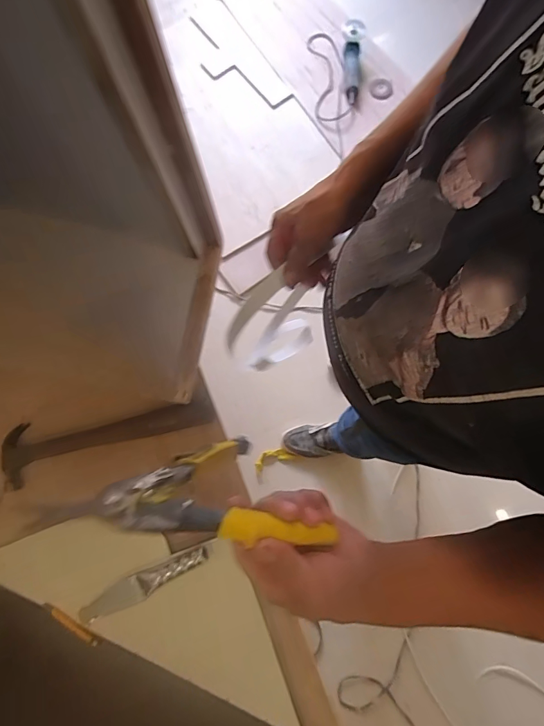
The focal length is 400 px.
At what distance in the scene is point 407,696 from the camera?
4.104 ft

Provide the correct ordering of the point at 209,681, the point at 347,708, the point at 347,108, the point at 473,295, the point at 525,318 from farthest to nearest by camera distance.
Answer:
the point at 347,108
the point at 347,708
the point at 209,681
the point at 473,295
the point at 525,318

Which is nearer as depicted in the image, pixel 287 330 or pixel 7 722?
pixel 7 722

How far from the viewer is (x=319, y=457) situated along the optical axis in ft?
4.39

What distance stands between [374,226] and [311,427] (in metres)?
1.05

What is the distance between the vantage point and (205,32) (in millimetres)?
1763

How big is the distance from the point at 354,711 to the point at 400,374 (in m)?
1.33

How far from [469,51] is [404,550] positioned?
1.266ft

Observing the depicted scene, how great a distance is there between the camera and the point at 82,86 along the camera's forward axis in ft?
1.10

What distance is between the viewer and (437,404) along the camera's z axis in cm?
28.7

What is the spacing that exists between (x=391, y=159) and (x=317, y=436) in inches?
39.57

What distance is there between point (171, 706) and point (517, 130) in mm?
776

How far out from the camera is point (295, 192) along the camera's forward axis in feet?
5.81

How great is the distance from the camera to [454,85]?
0.25 metres

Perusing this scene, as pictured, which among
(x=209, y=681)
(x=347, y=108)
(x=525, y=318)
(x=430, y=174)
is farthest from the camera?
(x=347, y=108)

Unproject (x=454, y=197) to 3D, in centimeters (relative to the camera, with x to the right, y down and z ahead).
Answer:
(11.8, -10.7, 26.0)

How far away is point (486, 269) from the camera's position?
231 mm

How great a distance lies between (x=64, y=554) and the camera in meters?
0.59

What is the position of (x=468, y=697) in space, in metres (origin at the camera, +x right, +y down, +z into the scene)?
(0.641, 1.091, 1.315)

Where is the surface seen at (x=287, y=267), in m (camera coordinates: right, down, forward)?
(0.017, -0.110, 0.466)

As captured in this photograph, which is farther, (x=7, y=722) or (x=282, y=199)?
(x=282, y=199)

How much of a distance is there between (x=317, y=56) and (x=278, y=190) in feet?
2.00
